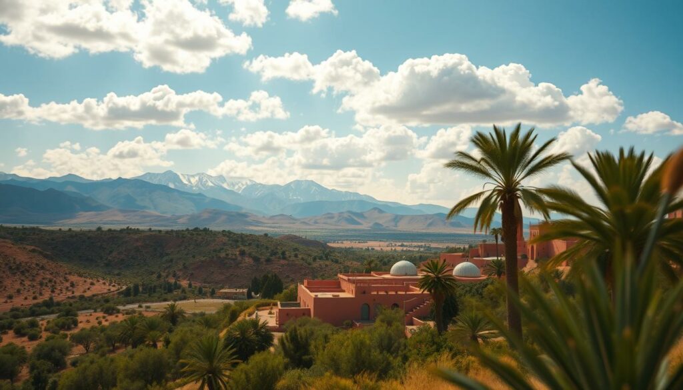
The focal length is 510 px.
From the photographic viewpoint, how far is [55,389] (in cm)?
3538

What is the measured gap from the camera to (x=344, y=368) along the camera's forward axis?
1780cm

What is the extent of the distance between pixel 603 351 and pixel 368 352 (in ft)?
47.1

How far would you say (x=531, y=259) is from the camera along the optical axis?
184 ft

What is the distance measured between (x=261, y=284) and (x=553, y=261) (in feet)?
218

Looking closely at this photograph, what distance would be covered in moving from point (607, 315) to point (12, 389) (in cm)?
4005

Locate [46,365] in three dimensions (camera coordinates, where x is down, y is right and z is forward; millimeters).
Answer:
(13277, -22949, 39938)

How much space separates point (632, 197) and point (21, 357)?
46.5 m

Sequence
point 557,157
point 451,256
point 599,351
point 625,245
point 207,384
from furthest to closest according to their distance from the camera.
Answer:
1. point 451,256
2. point 207,384
3. point 557,157
4. point 625,245
5. point 599,351

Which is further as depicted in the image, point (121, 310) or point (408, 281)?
point (121, 310)

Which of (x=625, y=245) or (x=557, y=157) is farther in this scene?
(x=557, y=157)

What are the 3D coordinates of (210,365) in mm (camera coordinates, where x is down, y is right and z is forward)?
(7502, -5781, 22656)

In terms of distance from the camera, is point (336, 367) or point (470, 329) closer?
point (336, 367)

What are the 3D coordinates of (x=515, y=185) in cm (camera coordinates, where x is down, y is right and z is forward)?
(-31, 542, 1602)

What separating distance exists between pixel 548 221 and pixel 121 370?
2861 cm

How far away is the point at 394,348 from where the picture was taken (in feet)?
84.1

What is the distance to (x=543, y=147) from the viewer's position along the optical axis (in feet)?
51.8

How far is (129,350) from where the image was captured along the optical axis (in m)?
39.6

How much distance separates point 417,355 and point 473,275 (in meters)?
29.8

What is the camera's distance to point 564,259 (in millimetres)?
13859

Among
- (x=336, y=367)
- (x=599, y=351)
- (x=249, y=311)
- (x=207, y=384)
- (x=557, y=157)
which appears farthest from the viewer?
(x=249, y=311)

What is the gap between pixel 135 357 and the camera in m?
33.7

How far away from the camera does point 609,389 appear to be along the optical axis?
4.75 meters
